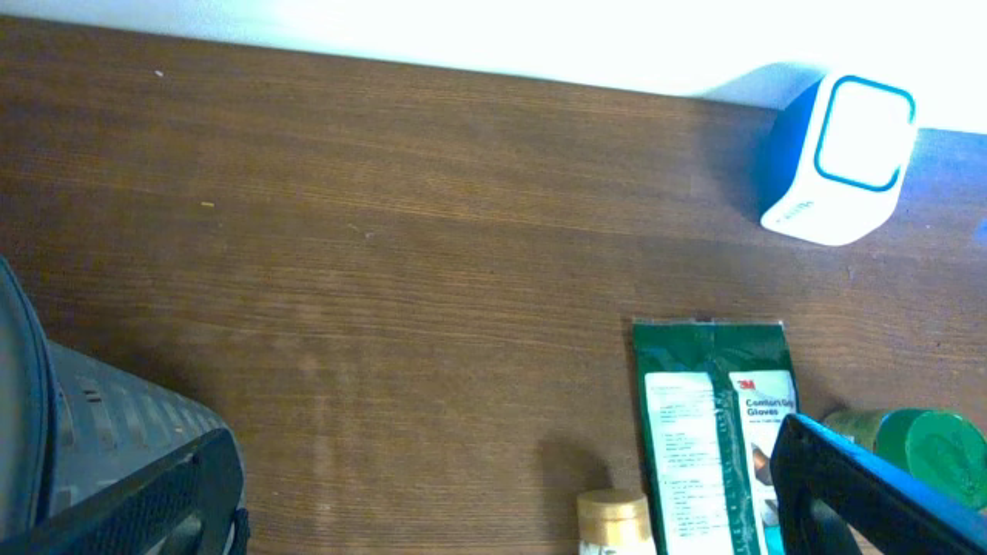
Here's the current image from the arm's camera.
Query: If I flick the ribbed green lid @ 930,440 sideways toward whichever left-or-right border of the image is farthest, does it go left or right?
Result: left
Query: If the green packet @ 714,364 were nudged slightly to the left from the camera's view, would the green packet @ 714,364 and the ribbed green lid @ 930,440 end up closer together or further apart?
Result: further apart
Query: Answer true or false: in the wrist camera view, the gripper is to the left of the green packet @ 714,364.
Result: true
